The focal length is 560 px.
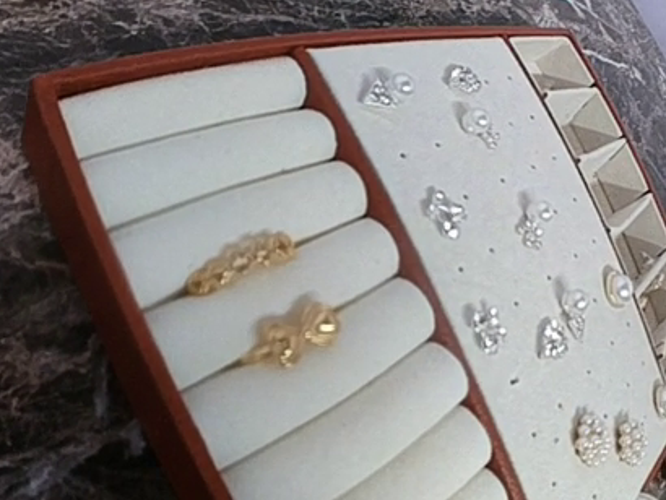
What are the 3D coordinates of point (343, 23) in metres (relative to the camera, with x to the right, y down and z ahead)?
(0.004, -0.073, 0.169)

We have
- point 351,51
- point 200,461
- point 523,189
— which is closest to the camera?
point 200,461

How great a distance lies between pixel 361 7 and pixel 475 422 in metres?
0.136

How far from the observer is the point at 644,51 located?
0.354 metres

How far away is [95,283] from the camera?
0.089 meters

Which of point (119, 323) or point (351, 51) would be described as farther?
point (351, 51)

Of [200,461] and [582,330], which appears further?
[582,330]

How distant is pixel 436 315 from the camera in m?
0.117

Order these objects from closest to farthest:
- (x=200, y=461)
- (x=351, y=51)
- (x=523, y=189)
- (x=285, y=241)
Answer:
(x=200, y=461) → (x=285, y=241) → (x=351, y=51) → (x=523, y=189)

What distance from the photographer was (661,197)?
273 mm

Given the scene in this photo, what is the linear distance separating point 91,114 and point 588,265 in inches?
5.54

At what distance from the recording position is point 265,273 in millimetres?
99

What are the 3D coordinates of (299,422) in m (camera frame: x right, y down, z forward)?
(-0.006, 0.030, 0.093)

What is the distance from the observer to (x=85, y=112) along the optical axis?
90 mm

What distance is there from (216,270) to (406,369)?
0.043 meters

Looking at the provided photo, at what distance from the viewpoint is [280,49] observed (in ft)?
0.389

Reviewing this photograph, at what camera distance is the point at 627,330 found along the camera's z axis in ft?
0.528

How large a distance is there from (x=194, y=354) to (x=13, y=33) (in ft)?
0.290

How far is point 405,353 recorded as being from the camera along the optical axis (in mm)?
110

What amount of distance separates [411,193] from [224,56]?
0.165 ft

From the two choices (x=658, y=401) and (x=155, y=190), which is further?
(x=658, y=401)

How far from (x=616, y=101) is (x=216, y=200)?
10.42 inches

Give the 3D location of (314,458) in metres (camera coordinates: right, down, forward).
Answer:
(-0.003, 0.036, 0.092)
